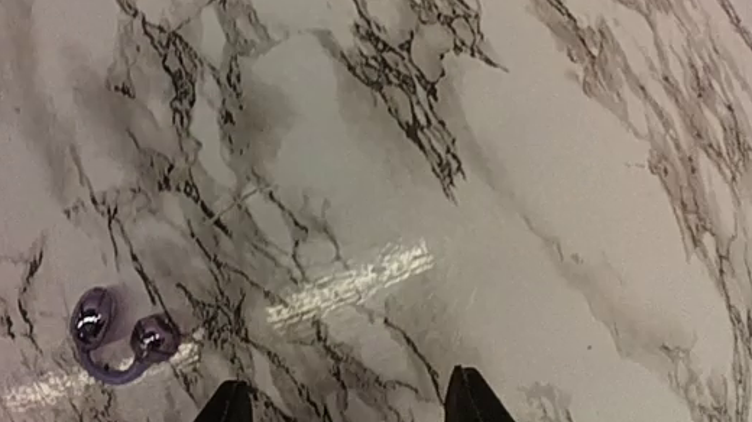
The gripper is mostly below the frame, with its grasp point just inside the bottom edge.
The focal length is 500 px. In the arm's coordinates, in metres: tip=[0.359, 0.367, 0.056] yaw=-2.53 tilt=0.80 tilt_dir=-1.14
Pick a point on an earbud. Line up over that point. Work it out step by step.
Earbud: pixel (156, 341)
Spot straight below the gripper: (306, 378)
Gap right in the picture ~ -0.044 m
Gap up in the picture ~ 0.010 m
Picture right, in the arm's axes = (cos(yaw), sin(yaw)) = (cos(-2.53), sin(-2.53)) = (-0.819, -0.574)
Picture up, in the arm's axes = (-sin(yaw), cos(yaw)) = (0.574, -0.819)
Move = gap right * picture right + gap up * picture up = -0.044 * (-0.819, -0.574) + 0.010 * (0.574, -0.819) = (0.042, 0.017) m
Goal = tip + move = (0.359, 0.367) + (0.042, 0.017) = (0.401, 0.384) m
Distance to move = sqrt(0.042**2 + 0.017**2) = 0.045 m
Lined up already (within 0.02 m)? 0.045 >= 0.02, so no
